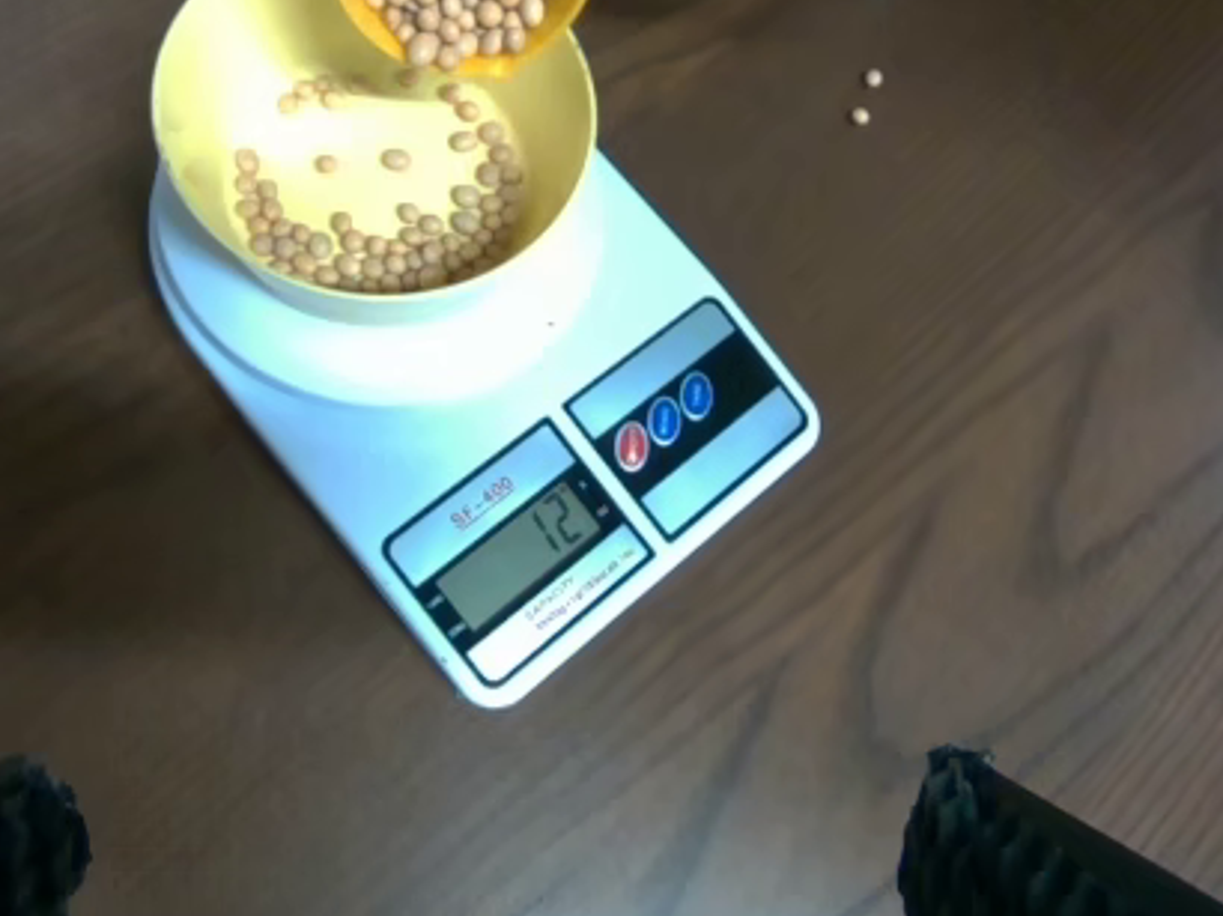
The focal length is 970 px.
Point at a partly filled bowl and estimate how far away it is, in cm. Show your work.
Pixel: (204, 88)
Opposite edges: (156, 68), (562, 218)
Span in the image = sqrt((562 - 156)^2 + (218 - 68)^2) = 433 px
Physical span ≈ 11.5 cm
Distance = focal length * physical span / span in the image = 970 * 11.5 / 433 = 25.8 cm
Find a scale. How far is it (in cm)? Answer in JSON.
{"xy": [323, 416], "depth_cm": 29.6}
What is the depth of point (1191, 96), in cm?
40.9
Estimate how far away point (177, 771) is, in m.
0.282
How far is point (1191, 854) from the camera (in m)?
0.313
